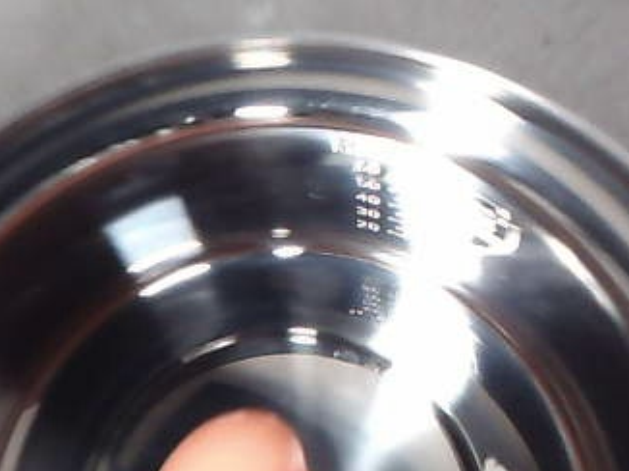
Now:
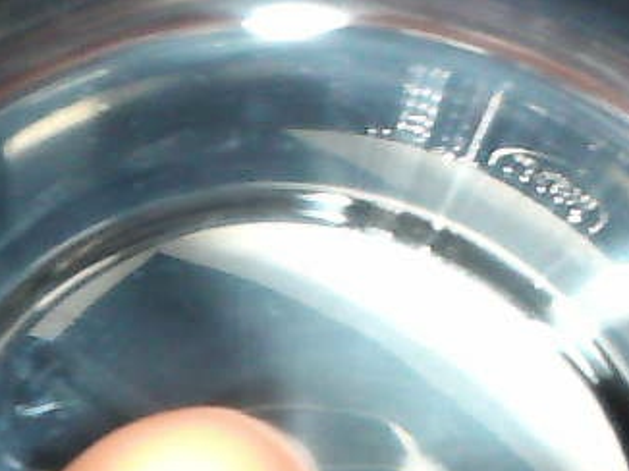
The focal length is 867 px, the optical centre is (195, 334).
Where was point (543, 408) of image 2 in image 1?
[414, 442]
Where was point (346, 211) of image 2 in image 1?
[316, 341]
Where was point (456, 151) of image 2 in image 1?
[366, 312]
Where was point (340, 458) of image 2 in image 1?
[309, 462]
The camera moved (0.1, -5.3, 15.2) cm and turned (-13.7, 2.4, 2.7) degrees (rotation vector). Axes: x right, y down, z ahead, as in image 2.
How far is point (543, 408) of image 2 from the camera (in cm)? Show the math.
Same point in image 1: (414, 442)
Lens distortion: small
With the camera's turn undone = (414, 442) rotated by (13.7, -2.4, -2.7) degrees = (376, 224)
Disparity in y = 224 - 408 = -184 px
Pixels from centre = 224 - 334 = -110 px
Depth = (focal length * move down - pixels from centre * move ahead) / disparity = (867 * (-5.3) - (-110) * 15.2) / (-184) = (-4595.1 - (-1672)) / (-184) = -2923.1 / (-184) = 15.9 cm
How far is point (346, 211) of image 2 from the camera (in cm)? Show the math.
Same point in image 1: (316, 341)
Lens distortion: small
With the camera's turn undone = (316, 341) rotated by (13.7, -2.4, -2.7) degrees = (277, 126)
Disparity in y = 126 - 211 = -85 px
Pixels from centre = 126 - 334 = -208 px
Depth = (focal length * move down - pixels from centre * move ahead) / disparity = (867 * (-5.3) - (-208) * 15.2) / (-85) = (-4595.1 - (-3161.6)) / (-85) = -1433.5 / (-85) = 16.9 cm
